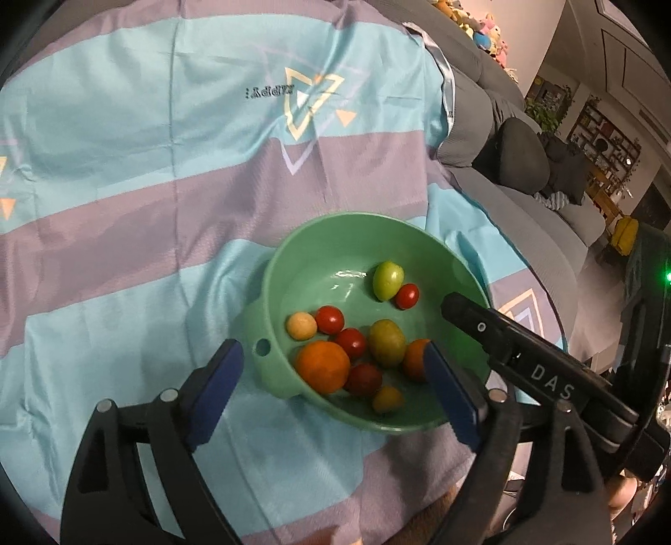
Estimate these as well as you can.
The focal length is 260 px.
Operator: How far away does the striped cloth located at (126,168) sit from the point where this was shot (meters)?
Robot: 0.241
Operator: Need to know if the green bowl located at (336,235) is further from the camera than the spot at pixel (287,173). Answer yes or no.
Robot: No
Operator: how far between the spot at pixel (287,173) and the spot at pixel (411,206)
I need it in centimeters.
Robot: 20.2
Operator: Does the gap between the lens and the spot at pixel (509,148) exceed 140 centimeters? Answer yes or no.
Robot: No
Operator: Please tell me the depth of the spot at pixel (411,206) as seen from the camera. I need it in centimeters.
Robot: 39.8
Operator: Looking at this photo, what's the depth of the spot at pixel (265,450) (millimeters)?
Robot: 156
